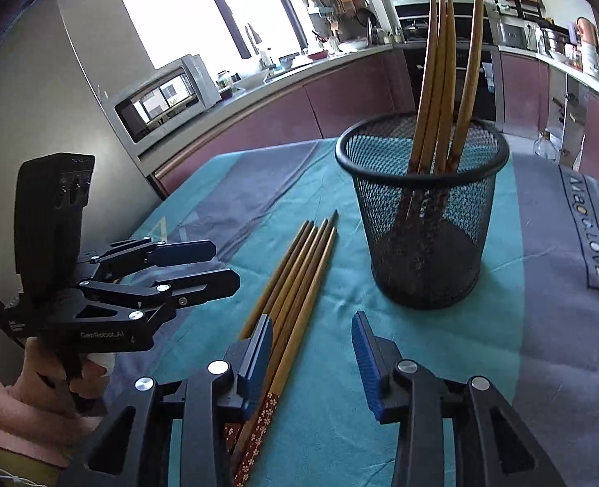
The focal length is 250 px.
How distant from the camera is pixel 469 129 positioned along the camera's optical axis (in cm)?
10.7

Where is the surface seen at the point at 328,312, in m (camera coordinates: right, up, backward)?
(0.020, -0.047, -0.167)

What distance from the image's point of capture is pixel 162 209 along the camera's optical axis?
438 millimetres

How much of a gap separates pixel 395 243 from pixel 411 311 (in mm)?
54

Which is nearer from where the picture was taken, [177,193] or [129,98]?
[177,193]

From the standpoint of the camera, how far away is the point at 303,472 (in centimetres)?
9.4

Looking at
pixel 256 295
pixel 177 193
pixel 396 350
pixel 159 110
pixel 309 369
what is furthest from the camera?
pixel 159 110

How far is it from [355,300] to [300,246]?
7.5cm

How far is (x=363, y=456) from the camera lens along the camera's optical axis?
0.302 ft

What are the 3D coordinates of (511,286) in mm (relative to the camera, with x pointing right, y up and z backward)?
(142, -26, -122)

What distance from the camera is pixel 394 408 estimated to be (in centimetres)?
6.0

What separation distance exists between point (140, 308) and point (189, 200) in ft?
1.094

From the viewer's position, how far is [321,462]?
0.096m

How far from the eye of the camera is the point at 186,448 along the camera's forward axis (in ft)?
0.135

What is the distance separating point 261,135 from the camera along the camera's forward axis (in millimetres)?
830

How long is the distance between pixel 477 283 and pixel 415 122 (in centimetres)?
11.3

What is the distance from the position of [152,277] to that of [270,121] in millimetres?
749

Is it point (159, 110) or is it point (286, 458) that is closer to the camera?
point (286, 458)

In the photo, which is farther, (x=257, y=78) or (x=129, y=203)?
(x=257, y=78)

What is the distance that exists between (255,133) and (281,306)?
2.542ft

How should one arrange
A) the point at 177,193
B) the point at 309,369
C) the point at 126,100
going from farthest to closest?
the point at 126,100, the point at 177,193, the point at 309,369

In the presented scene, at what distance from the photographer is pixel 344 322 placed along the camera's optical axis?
0.157m

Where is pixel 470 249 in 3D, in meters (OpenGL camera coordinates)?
(0.089, -0.002, -0.109)
